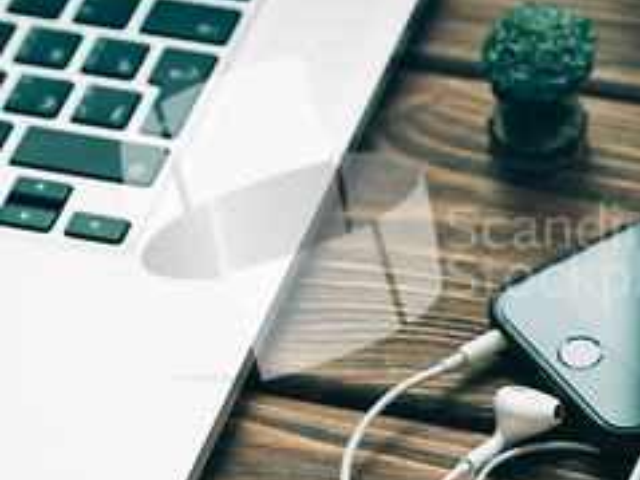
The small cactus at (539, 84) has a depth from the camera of 481mm.
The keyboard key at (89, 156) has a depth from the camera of 458mm.
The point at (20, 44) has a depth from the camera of 483mm.
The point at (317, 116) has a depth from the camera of 478mm.
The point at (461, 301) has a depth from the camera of 471mm.
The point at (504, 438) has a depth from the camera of 437mm.
